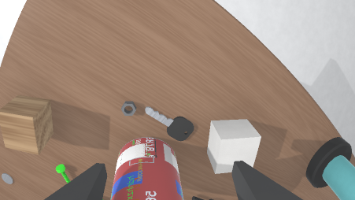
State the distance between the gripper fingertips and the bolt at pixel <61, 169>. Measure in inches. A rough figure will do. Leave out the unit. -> 6
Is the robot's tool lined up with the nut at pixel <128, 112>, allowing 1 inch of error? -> no
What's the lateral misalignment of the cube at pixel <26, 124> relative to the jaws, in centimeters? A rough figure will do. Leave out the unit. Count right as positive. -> -13
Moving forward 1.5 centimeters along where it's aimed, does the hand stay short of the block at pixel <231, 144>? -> yes
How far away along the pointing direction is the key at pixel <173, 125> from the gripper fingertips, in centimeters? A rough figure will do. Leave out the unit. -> 6
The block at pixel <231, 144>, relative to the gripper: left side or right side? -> right
